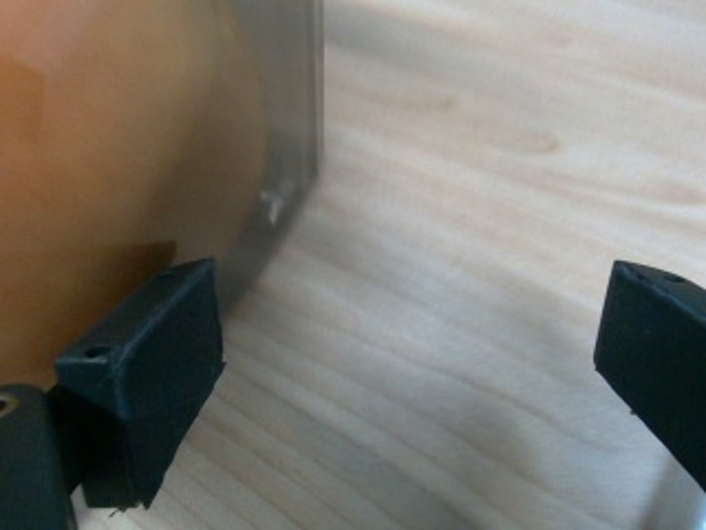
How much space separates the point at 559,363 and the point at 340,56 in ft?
0.499

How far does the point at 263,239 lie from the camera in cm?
15.4

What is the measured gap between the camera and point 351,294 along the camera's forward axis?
14.2 centimetres

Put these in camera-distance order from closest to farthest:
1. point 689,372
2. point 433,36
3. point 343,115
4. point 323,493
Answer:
1. point 689,372
2. point 323,493
3. point 343,115
4. point 433,36

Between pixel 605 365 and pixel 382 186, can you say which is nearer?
pixel 605 365

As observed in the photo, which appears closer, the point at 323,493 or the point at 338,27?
the point at 323,493

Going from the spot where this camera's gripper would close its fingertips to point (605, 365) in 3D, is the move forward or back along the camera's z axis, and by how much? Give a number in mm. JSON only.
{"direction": "back", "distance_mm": 25}

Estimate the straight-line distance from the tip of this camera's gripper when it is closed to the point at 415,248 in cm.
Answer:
4.0

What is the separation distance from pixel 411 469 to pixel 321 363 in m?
0.036

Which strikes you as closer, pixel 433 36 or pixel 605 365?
pixel 605 365

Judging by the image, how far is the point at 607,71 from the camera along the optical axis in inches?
7.61

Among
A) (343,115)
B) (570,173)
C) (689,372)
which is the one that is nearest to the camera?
(689,372)

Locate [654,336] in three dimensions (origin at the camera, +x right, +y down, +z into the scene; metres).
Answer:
(0.048, 0.012, 0.076)

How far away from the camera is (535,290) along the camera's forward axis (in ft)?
0.459

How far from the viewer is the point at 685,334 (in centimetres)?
7.0

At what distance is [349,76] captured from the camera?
0.648 feet

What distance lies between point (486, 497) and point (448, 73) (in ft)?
0.518

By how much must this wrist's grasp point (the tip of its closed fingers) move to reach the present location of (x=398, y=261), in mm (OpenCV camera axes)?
(3, -7, 35)

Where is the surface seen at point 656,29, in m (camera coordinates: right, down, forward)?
(0.134, -0.104, 0.208)

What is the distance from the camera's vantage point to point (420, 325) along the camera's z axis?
13.5cm

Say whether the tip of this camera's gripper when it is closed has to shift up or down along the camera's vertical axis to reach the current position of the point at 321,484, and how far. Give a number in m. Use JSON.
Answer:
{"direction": "down", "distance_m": 0.046}

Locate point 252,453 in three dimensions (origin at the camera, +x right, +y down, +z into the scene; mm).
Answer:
(-25, 47, 118)

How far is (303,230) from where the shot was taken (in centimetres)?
15.5

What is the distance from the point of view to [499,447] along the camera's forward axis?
0.117m

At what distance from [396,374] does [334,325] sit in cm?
2.2

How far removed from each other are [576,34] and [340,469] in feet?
0.671
